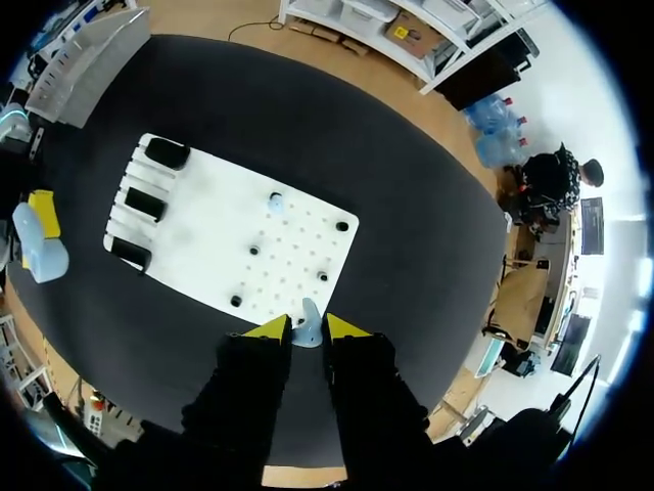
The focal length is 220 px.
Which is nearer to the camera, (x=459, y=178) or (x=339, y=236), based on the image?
(x=339, y=236)

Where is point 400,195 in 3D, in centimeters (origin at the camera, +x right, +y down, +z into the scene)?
(11.6, -5.8, 27.3)

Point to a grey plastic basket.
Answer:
[86,51]

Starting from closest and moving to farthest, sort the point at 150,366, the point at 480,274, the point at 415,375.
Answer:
the point at 150,366 → the point at 415,375 → the point at 480,274

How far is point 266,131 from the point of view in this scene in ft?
0.764

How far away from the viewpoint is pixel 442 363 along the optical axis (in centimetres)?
30.9

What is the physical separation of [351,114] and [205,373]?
0.400 meters

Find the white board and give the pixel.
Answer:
(220, 240)

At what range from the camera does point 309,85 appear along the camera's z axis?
0.242 metres

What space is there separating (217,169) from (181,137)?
0.074 m

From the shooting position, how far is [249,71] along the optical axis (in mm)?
223

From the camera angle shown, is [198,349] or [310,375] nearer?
[198,349]

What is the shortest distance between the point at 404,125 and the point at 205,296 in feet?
1.160

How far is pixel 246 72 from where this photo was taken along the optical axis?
0.730ft

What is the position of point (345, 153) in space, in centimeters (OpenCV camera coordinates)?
(4.0, -10.6, 25.5)

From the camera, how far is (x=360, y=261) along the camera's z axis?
261 millimetres

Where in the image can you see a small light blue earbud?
(306, 332)

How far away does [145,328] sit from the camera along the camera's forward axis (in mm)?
201

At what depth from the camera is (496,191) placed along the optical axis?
1.366 meters

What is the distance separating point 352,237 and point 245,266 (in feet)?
0.409
